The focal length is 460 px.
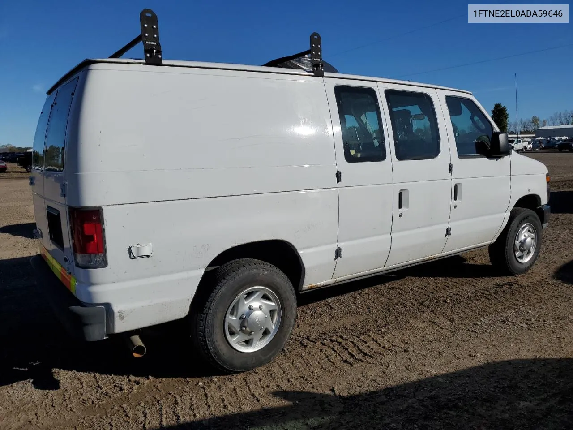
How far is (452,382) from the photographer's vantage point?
3.31 meters

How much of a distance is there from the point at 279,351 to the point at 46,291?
188 cm

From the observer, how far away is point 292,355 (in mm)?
3840

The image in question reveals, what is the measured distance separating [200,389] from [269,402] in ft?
1.80

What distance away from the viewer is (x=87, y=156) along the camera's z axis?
286 cm

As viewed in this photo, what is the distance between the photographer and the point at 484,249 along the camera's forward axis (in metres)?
7.35

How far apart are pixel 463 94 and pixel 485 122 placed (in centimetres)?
42

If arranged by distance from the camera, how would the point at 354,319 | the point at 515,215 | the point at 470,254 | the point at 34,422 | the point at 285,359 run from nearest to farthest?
the point at 34,422 < the point at 285,359 < the point at 354,319 < the point at 515,215 < the point at 470,254

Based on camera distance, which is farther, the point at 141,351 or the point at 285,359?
the point at 285,359

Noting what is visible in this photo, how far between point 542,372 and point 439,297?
175 cm

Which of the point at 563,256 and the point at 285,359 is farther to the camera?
the point at 563,256

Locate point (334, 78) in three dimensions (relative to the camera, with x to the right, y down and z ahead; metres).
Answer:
(0.42, -1.20, 4.07)

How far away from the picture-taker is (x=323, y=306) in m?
4.96

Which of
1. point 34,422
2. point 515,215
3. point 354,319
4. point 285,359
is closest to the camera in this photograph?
point 34,422

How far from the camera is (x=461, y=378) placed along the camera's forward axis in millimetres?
3365

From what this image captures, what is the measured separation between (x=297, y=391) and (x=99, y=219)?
179cm

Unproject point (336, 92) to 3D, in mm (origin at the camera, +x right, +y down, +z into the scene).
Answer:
(441, -1073, 4043)

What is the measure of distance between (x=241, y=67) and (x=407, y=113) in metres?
1.86

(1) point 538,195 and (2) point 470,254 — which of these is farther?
(2) point 470,254

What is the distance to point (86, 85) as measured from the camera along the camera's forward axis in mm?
2934

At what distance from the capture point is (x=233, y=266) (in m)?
3.41

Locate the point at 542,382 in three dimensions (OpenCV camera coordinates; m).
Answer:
(1.81, 1.19, 3.26)

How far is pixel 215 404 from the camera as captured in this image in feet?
10.3
